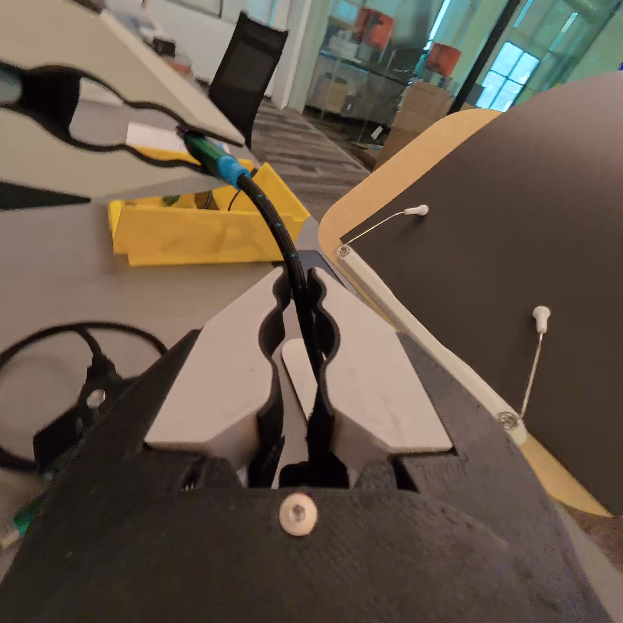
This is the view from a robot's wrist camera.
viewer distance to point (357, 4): 4.309 m
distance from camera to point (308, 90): 4.762 m
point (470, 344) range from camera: 0.253 m
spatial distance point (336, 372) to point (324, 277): 0.050 m
